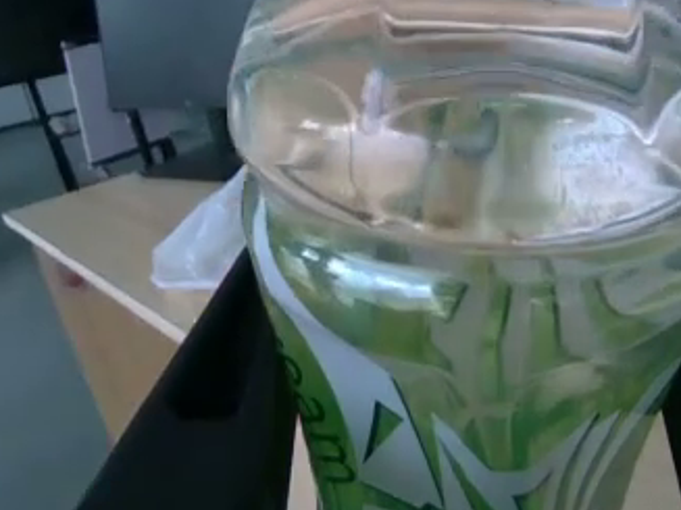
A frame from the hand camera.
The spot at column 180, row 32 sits 46.1 inches from the camera.
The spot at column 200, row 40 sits 44.2 inches from the camera.
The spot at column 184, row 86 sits 47.0 inches from the camera.
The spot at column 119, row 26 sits 52.1 inches from the camera.
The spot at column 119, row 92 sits 54.8 inches from the camera.
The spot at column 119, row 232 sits 36.7 inches from the camera.
